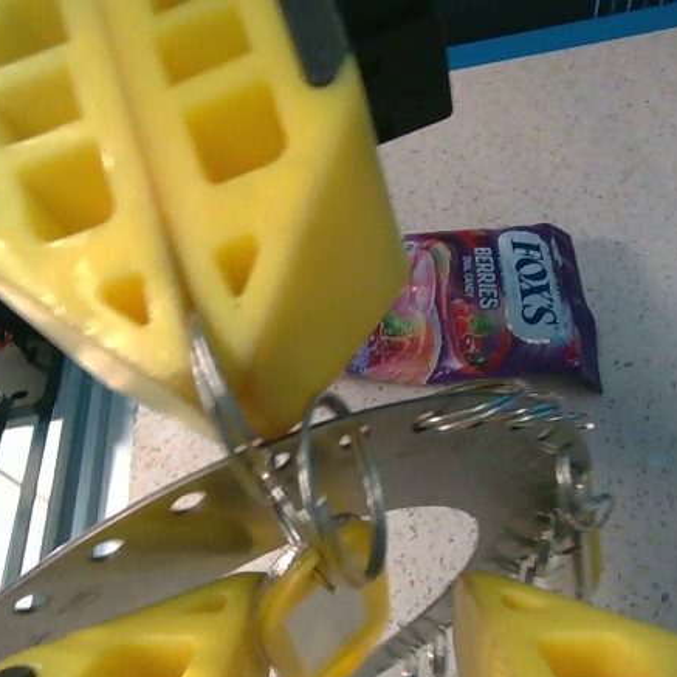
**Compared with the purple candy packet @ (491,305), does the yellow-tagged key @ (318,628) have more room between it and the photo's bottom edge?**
No

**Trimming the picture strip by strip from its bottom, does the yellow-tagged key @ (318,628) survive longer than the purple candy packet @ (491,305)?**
No

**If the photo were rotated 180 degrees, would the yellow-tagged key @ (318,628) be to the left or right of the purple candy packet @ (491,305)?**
Right

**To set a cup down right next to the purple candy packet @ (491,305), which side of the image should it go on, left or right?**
Right

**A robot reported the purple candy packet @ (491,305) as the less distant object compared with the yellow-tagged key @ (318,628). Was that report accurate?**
No

